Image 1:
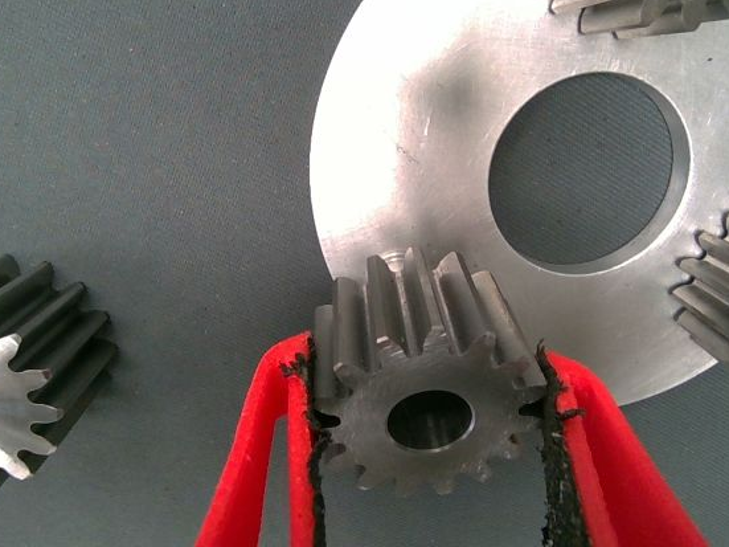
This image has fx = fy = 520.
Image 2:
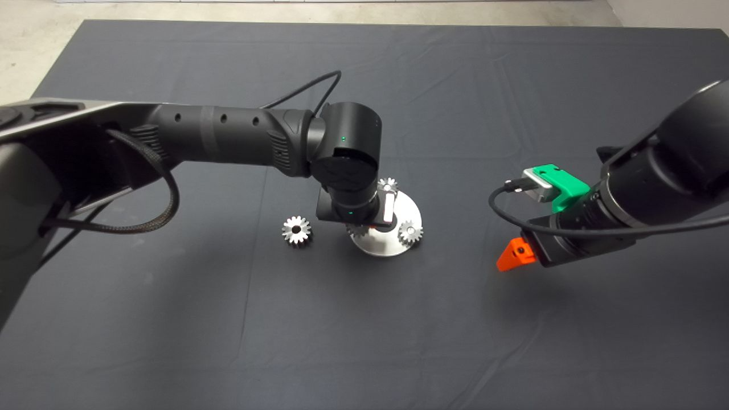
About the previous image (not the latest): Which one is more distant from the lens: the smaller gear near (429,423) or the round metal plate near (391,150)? the round metal plate
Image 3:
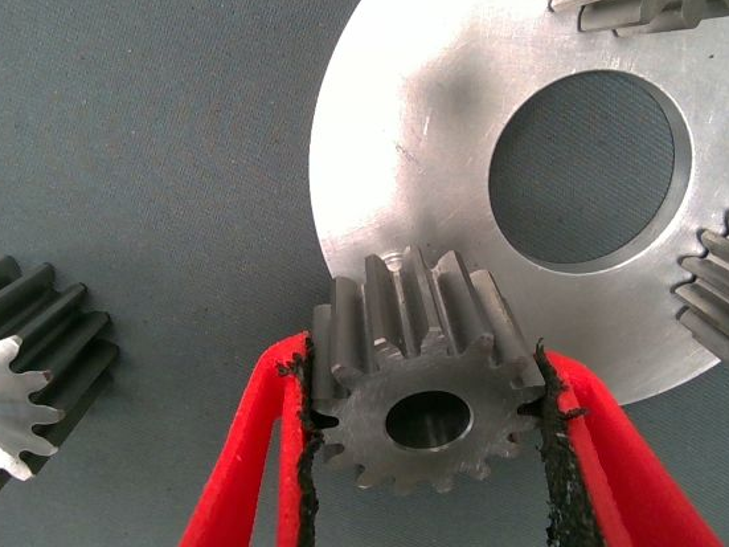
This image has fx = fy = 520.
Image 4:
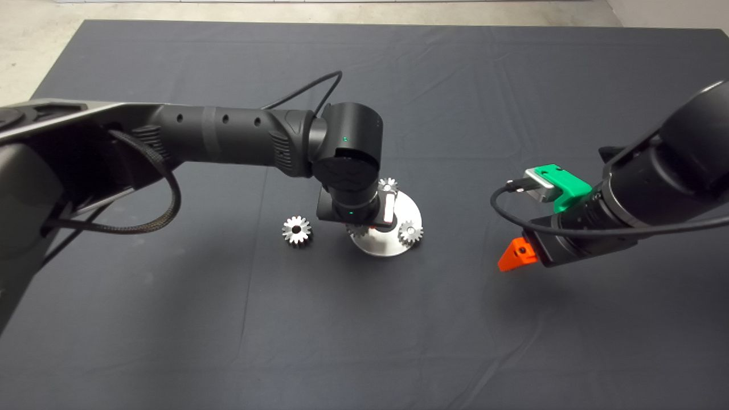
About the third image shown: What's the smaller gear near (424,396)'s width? 3.8 cm
